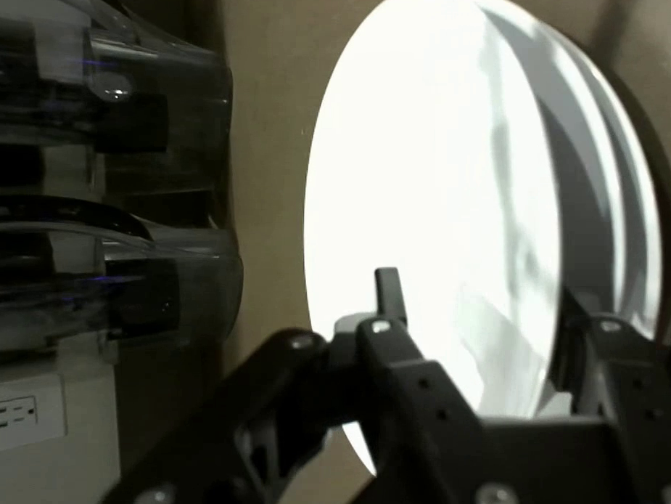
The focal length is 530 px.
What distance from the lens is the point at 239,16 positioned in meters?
0.510

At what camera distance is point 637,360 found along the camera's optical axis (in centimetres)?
10.9

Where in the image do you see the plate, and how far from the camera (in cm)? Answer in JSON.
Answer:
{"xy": [424, 171], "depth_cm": 22.3}

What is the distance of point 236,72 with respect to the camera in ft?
1.747

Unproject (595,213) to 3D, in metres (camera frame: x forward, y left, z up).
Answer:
(0.147, -0.074, 0.011)

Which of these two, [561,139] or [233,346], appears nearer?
[561,139]

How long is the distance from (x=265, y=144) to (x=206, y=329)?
0.219 meters

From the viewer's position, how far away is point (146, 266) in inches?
20.50

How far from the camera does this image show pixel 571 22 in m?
0.182

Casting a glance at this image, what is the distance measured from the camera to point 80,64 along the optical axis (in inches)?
19.48

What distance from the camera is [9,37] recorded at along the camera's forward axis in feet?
1.518

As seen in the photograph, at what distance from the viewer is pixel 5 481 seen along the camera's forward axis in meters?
0.629

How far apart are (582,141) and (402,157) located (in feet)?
0.311

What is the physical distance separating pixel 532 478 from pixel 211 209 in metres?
0.583

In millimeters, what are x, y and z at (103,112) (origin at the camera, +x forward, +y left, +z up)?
(520, 219, 133)

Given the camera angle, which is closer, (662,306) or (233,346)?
(662,306)

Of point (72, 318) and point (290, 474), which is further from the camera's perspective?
point (72, 318)
